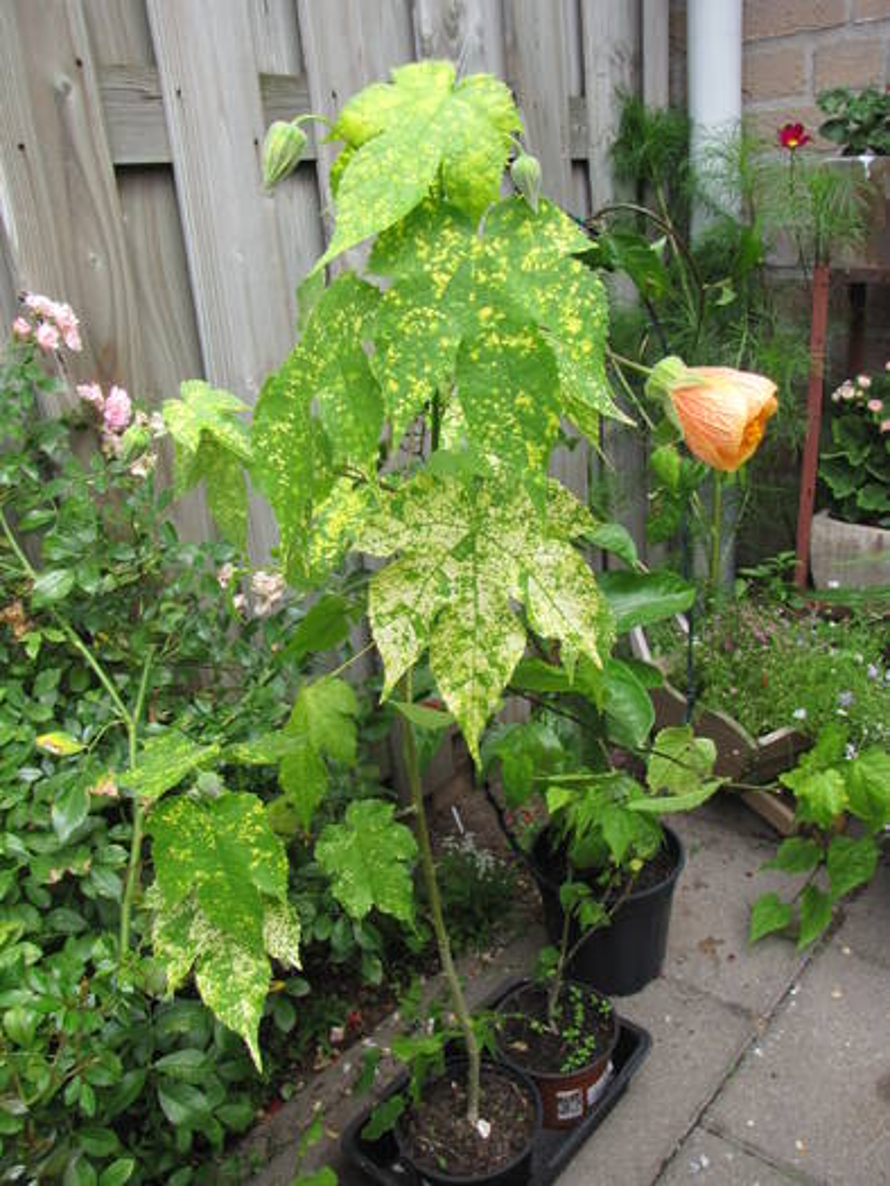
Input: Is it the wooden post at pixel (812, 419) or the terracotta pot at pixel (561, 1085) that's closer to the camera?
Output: terracotta pot
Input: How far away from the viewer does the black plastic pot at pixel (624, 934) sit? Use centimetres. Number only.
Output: 193
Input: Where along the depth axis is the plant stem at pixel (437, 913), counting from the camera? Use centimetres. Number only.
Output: 152
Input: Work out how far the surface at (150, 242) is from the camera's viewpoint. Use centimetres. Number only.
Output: 179
